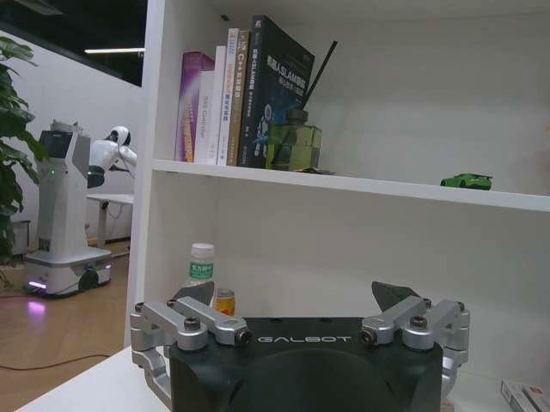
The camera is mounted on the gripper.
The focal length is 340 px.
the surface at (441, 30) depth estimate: 634 millimetres
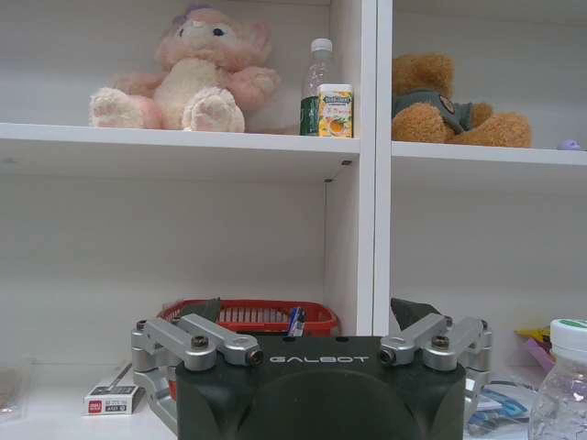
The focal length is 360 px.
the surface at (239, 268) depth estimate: 643 millimetres
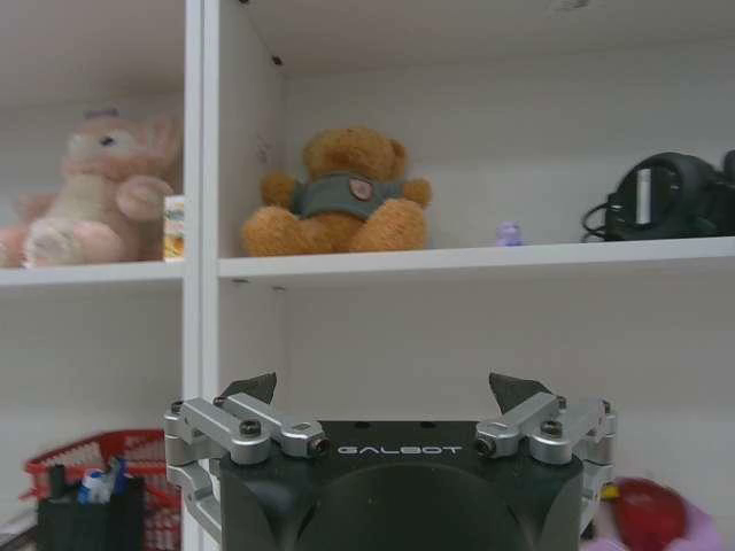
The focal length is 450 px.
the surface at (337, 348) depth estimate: 682 millimetres
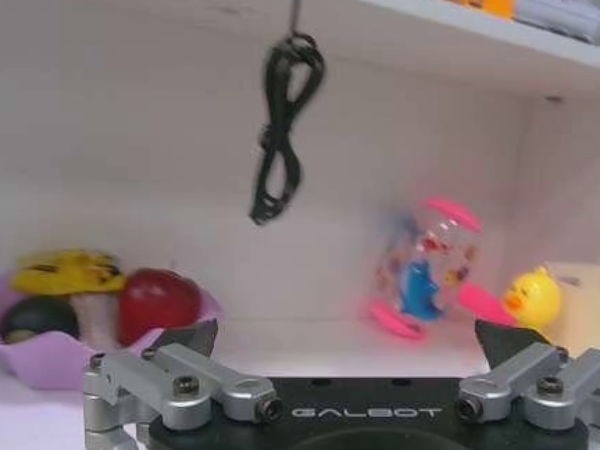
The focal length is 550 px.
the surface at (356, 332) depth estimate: 667 millimetres
